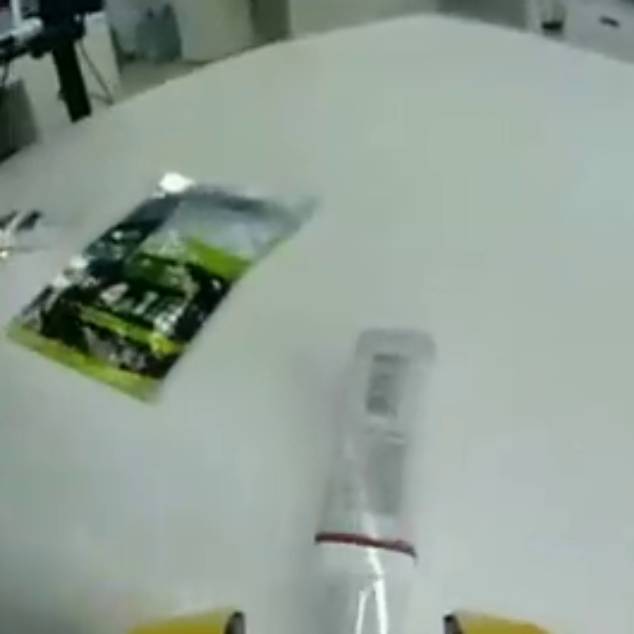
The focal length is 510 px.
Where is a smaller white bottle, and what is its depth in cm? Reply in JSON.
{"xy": [364, 539], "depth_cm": 13.1}
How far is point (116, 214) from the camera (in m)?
0.298
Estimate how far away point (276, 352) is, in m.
0.213
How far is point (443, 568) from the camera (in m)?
0.153
